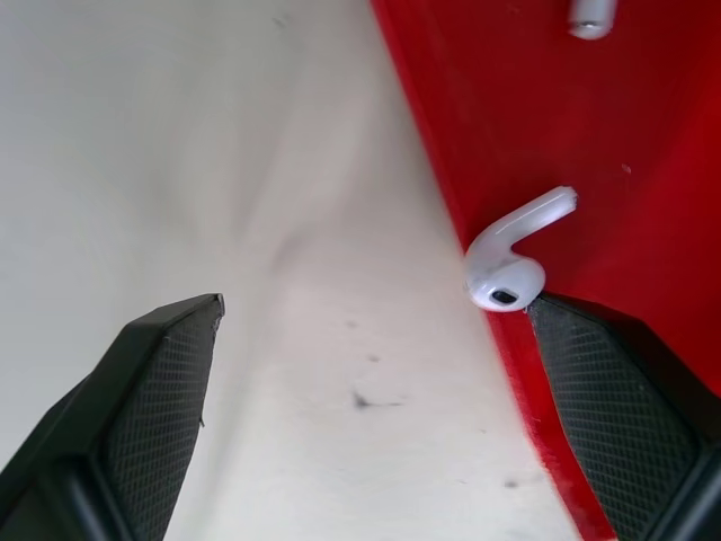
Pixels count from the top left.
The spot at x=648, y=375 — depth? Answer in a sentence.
The estimated depth of the spot at x=648, y=375 from the camera is 6.3 centimeters.

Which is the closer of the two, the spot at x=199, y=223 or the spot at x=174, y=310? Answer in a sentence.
Of the two, the spot at x=199, y=223 and the spot at x=174, y=310, the one nearest the camera is the spot at x=174, y=310.

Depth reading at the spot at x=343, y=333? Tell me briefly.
The spot at x=343, y=333 sits 14.5 centimeters from the camera.

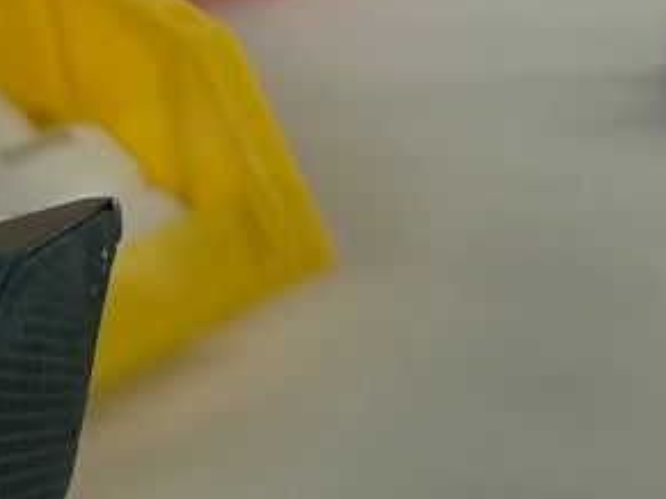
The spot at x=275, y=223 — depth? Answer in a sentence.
The estimated depth of the spot at x=275, y=223 from the camera is 23.8 centimeters.

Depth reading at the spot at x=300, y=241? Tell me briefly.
The spot at x=300, y=241 sits 24.0 centimeters from the camera.

